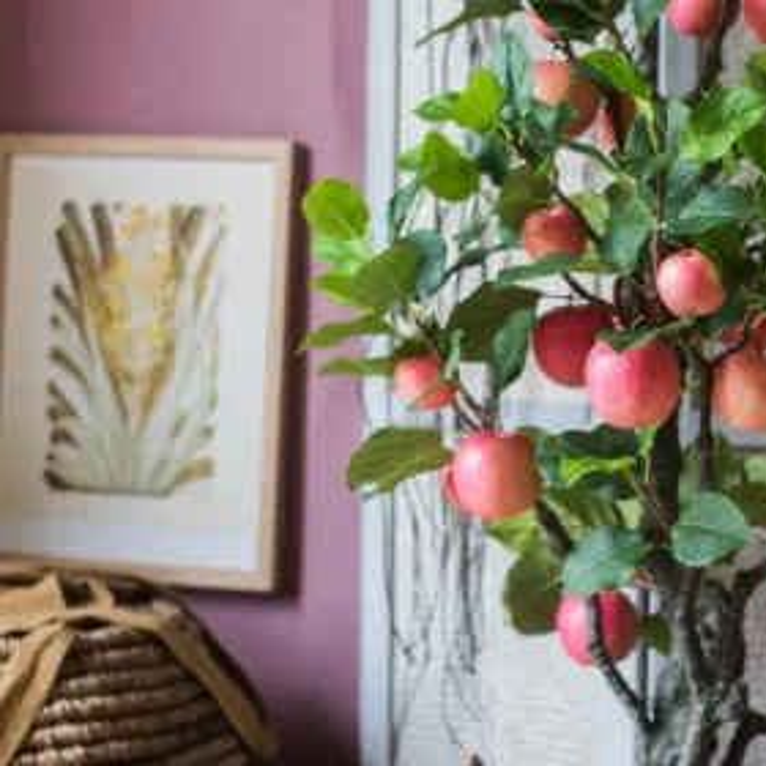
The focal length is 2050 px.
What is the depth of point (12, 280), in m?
2.12
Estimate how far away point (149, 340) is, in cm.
208.5
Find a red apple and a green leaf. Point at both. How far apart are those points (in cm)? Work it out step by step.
Red apple: pixel (493, 474), depth ≈ 143.0 cm
Green leaf: pixel (395, 458), depth ≈ 152.0 cm
Difference in the image plane ≈ 7.9 cm
Depth difference = 152.0 - 143.0 = 9.0 cm
Distance = sqrt(difference in the image plane^2 + depth difference^2) = sqrt(7.9^2 + 9.0^2) = 12.0 cm
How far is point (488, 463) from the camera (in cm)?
143.1
